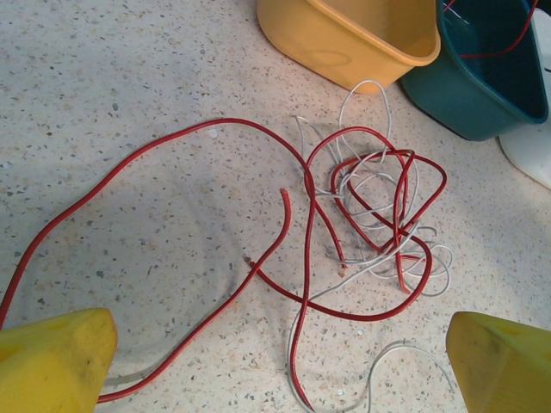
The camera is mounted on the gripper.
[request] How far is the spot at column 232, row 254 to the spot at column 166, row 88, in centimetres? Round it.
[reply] 12
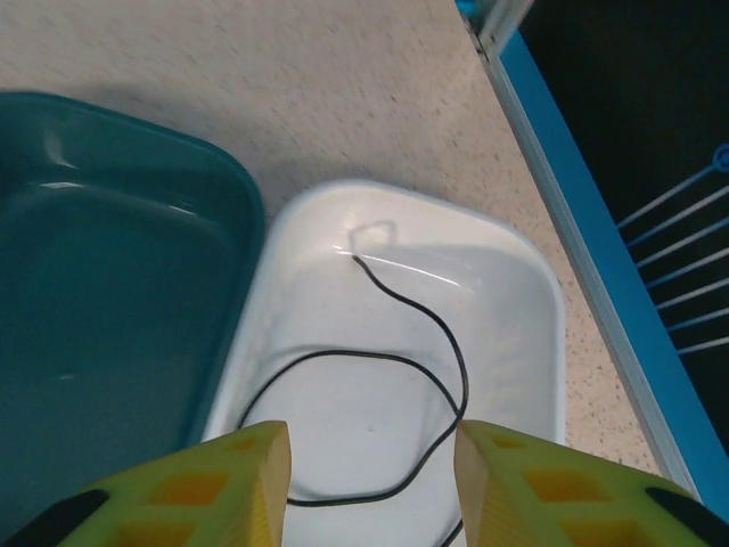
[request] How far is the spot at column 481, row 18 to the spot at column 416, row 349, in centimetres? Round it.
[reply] 35
